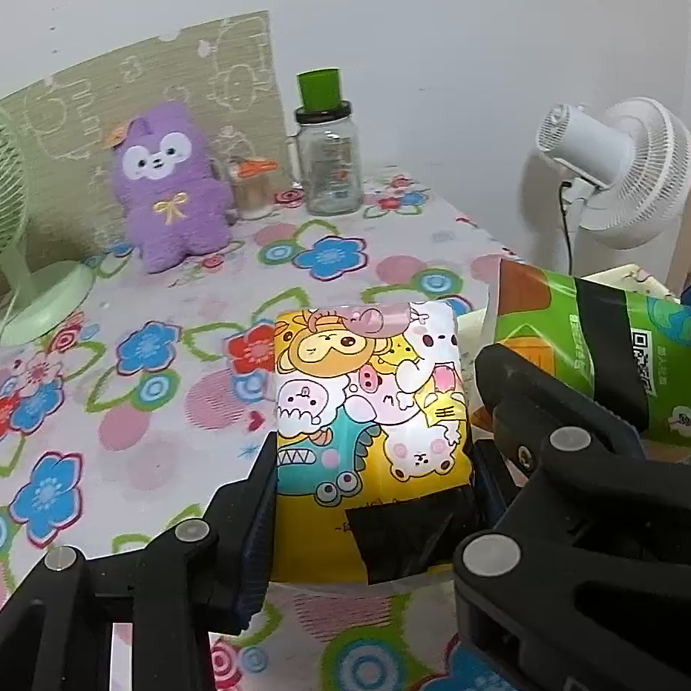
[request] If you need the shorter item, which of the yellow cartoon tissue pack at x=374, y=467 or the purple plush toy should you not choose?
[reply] The purple plush toy.
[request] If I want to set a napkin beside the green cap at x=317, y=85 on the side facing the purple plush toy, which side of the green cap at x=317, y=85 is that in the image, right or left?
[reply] Left.
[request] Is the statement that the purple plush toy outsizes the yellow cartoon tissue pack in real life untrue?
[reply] No.
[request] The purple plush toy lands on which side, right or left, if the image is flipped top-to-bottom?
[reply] Left.
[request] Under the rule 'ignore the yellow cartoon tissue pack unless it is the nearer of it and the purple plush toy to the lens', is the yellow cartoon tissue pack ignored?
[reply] No.
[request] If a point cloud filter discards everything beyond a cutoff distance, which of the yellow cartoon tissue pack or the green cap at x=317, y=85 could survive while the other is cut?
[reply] The yellow cartoon tissue pack.
